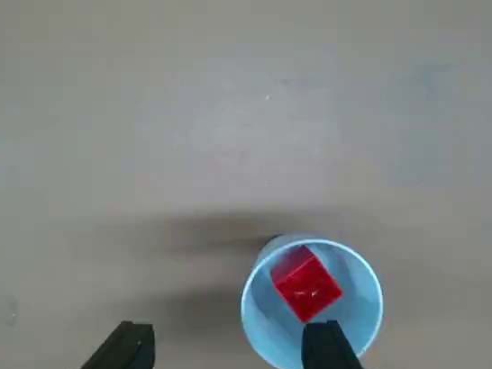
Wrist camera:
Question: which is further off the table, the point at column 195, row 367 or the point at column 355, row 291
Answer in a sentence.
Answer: The point at column 355, row 291 is higher.

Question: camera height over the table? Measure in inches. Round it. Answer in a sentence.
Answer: It's 10 in up.

